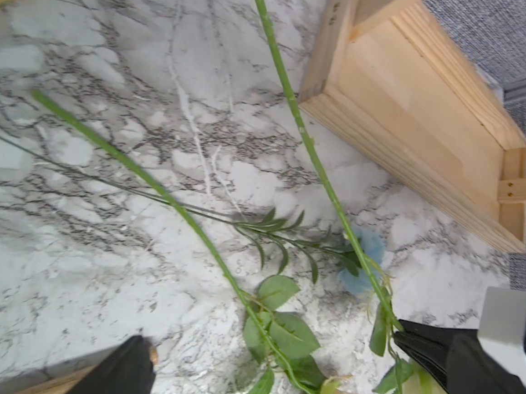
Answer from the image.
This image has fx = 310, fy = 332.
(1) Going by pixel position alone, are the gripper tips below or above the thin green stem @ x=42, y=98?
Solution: below
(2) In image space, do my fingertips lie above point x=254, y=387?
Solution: yes
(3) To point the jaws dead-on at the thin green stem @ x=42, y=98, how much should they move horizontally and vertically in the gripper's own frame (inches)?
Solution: left: 7.1 and up: 1.4
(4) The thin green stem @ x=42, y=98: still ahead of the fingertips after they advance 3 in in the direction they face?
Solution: yes
